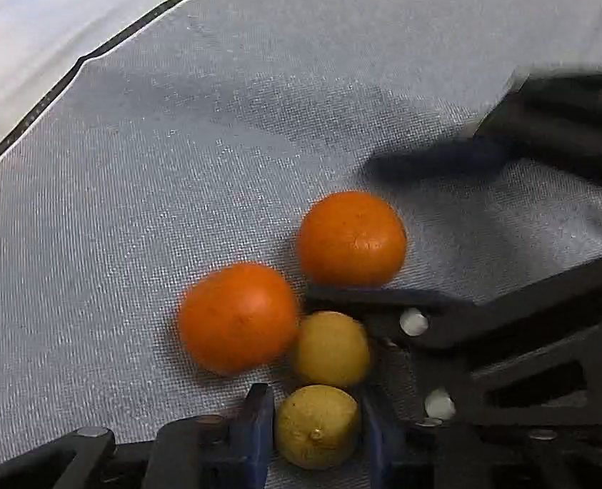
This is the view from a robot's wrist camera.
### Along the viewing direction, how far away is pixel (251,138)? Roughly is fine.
0.21 metres.

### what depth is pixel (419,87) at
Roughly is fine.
0.24 metres.

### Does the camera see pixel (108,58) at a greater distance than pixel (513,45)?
No.

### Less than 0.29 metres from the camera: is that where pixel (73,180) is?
Yes.

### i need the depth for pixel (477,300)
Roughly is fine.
0.18 metres.

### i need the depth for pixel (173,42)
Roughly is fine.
0.25 metres.

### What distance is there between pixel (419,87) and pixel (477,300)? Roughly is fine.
0.11 metres.

